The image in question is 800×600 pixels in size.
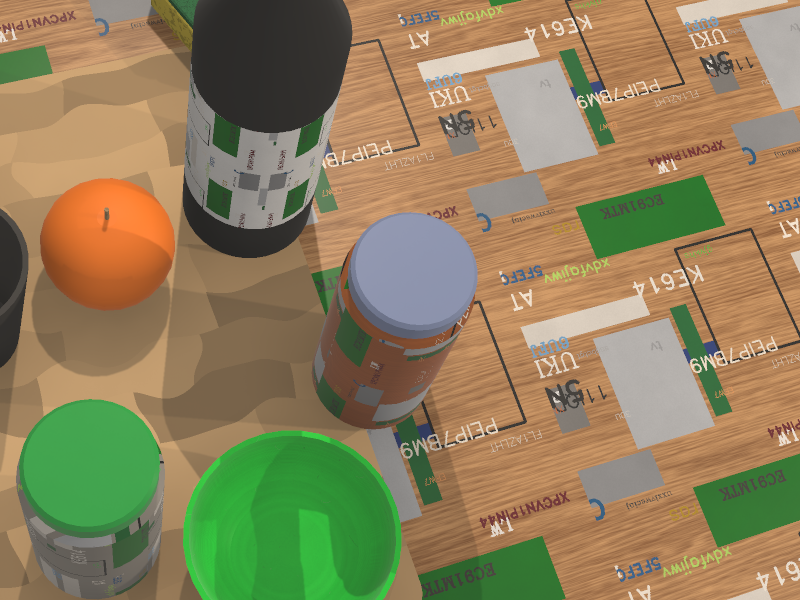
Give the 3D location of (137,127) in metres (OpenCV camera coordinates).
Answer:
(-0.157, -0.103, 0.871)

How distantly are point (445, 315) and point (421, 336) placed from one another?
1.6cm

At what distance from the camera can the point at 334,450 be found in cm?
77.5

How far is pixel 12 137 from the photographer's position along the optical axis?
0.85m

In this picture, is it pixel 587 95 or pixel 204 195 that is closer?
pixel 204 195

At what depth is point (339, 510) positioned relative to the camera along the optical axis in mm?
791

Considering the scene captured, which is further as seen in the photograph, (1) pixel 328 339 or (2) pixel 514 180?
(2) pixel 514 180

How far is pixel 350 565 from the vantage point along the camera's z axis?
2.564ft

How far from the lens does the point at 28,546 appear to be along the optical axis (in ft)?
2.51

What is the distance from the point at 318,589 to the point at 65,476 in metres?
0.19

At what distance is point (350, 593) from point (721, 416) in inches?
9.88

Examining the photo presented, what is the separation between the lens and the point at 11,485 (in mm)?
776

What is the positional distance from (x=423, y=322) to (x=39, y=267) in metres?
0.26

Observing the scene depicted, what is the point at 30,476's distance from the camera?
63.6 centimetres

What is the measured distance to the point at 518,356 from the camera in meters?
0.85

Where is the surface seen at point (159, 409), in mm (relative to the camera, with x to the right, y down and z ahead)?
(-133, 61, 806)

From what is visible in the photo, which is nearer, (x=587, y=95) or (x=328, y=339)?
(x=328, y=339)

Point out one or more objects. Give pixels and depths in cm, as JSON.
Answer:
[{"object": "bowl", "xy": [292, 523], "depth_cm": 78.9}]
